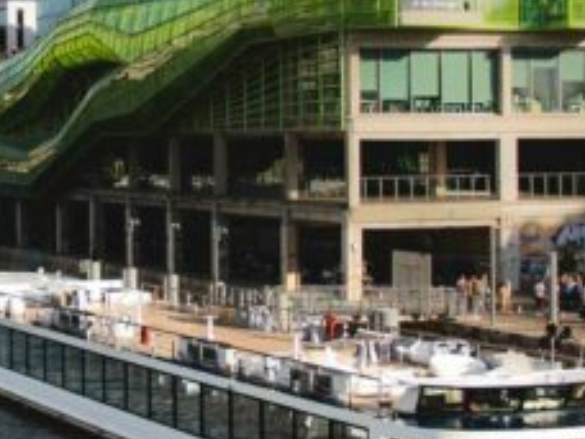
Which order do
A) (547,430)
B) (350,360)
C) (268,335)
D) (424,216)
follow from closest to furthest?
(547,430), (350,360), (268,335), (424,216)

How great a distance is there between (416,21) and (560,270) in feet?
40.1

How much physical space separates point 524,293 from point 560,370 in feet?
108

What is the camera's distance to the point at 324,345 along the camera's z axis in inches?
2038

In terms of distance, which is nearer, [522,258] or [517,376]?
[517,376]

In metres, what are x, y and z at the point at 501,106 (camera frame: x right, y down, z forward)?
(8.98, -4.88, 77.02)

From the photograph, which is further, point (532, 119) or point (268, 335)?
point (532, 119)

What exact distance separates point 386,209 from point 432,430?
34.7m

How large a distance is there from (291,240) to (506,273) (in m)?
9.71

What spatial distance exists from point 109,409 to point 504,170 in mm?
26866

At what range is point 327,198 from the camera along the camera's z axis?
250 ft

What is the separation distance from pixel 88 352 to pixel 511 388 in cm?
2039

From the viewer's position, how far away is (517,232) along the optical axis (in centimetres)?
7612

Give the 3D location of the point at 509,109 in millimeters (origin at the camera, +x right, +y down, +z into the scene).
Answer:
(9313, -4767, 77052)

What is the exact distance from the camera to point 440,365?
4263 cm

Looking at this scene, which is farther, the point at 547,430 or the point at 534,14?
the point at 534,14

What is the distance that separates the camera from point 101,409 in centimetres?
5588

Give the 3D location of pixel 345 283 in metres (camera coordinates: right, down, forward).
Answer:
(2.15, 2.64, 73.21)

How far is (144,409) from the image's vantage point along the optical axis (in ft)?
175

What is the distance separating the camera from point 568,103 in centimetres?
7853

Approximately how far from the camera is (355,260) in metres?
73.2

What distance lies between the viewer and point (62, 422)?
58.9m

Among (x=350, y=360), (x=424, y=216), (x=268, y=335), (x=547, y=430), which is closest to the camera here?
(x=547, y=430)
